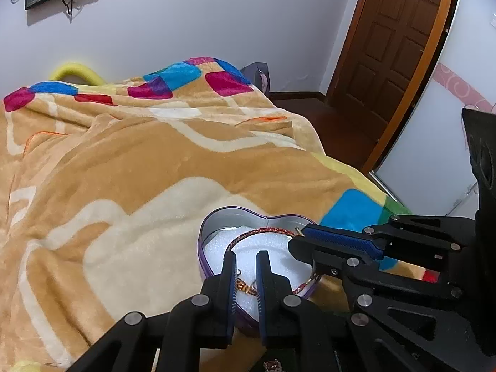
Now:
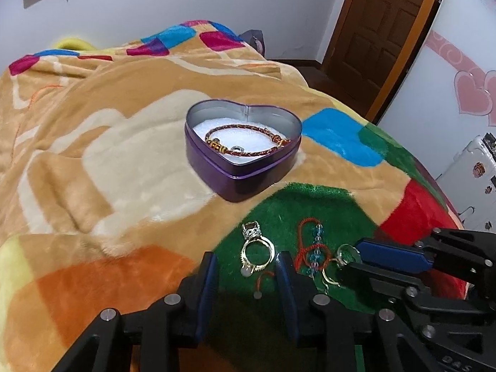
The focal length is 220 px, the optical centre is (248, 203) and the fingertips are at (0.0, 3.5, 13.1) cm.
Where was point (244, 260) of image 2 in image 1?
out of view
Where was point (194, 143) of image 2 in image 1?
[209, 268]
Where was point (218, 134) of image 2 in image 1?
[235, 251]
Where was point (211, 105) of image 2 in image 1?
[227, 213]
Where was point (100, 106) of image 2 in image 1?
[96, 194]
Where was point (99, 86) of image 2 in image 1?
[94, 163]
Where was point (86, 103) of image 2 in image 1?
[81, 185]
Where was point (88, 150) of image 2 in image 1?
[89, 253]
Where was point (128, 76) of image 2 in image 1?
[126, 152]
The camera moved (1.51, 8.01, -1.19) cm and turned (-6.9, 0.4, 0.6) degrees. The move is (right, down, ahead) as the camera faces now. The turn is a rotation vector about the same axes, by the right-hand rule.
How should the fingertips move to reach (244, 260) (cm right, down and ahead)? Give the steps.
In image 1: out of view, so can't triangulate
Depth: about 13.5 cm
Right of the camera = (x - centre x) * depth / focal length = (244 - 248) * 13.5 / 220 = -0.2 cm
Down from the camera = (y - centre y) * depth / focal length = (260 - 203) * 13.5 / 220 = 3.5 cm
Offset = (right, down, depth) - fingertips = (-0.2, 3.5, 13.5) - (0.0, 3.5, 13.1) = (-0.2, 0.0, 0.4) cm
Between the fingers? yes
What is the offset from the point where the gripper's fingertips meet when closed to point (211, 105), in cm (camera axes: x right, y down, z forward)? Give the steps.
In image 1: (227, 213)
Lens distortion: too large to triangulate
Depth: about 19.4 cm
Right of the camera: about -3.5 cm
Down from the camera: about -9.4 cm
Offset = (right, down, depth) - fingertips = (-3.5, -9.4, 19.4) - (0.0, 3.5, 13.1) = (-3.5, -12.9, 6.3) cm
Between the fingers? no
